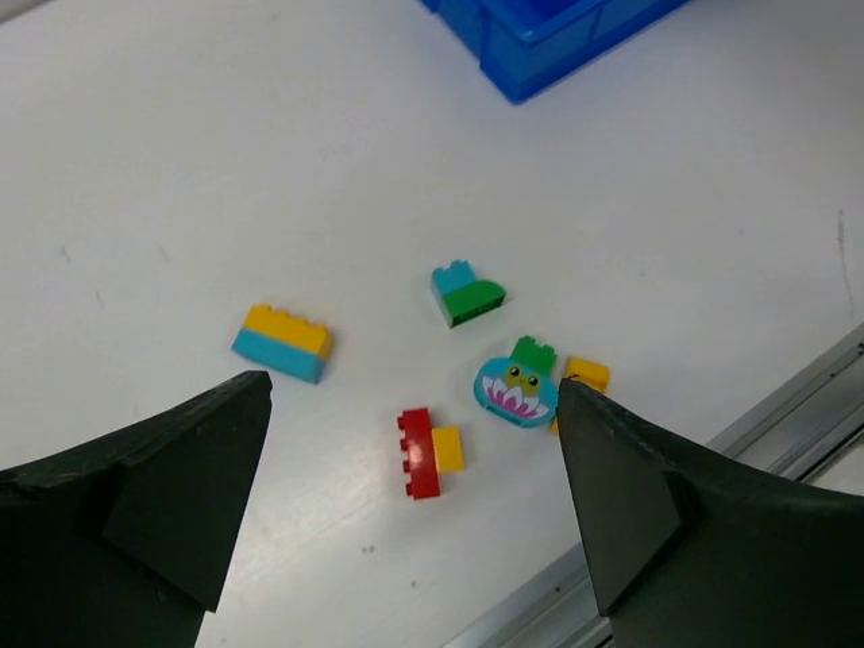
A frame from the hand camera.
Decreasing the gripper's distance from the yellow-cyan lego @ column 289, row 330 requires a lateral move to the left.
Given the location of the red lego @ column 415, row 421, the move that brings the yellow-cyan lego @ column 289, row 330 there in camera terms is 3.8 inches to the right, 2.6 inches down and 0.7 inches back.
